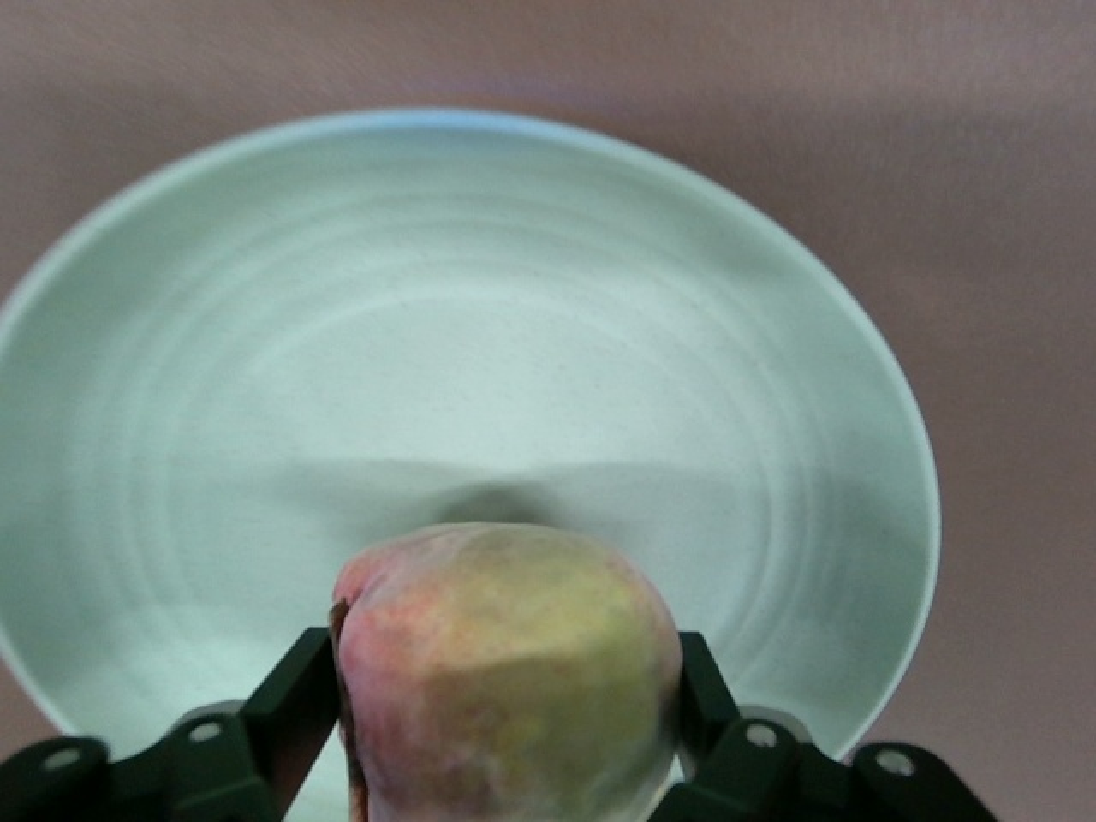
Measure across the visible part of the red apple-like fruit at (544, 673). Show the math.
True size: about 6.3 cm
Opposite edges: (339, 673), (679, 673)
Apparent size = 679 - 339 = 340 px
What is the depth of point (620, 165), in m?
0.12
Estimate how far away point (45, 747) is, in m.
0.10
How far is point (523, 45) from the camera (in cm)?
13.2
